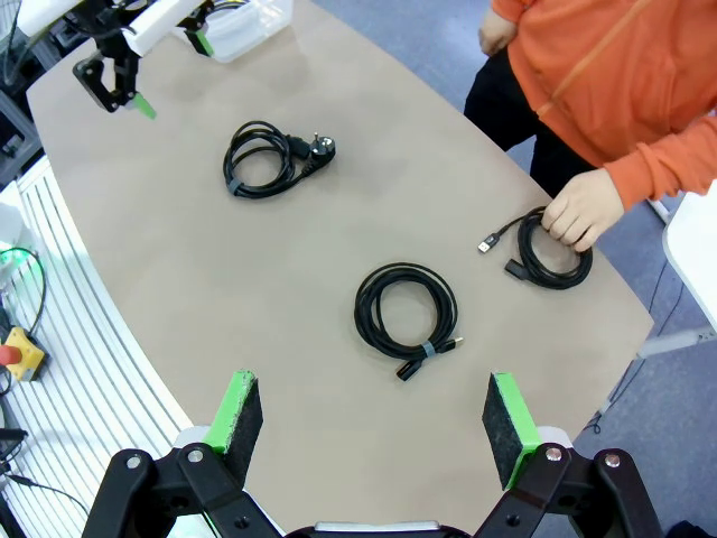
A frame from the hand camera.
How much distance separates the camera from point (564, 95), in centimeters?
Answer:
I'd say 58.0 centimeters.
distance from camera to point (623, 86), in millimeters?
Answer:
Looks like 479 millimeters.
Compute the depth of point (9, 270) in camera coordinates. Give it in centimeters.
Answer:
Somewhere near 65.2 centimeters.
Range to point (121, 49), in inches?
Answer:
About 10.0 inches from the camera.
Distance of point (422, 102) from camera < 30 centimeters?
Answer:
No
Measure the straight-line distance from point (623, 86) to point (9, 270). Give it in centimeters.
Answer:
roughly 122.6 centimeters
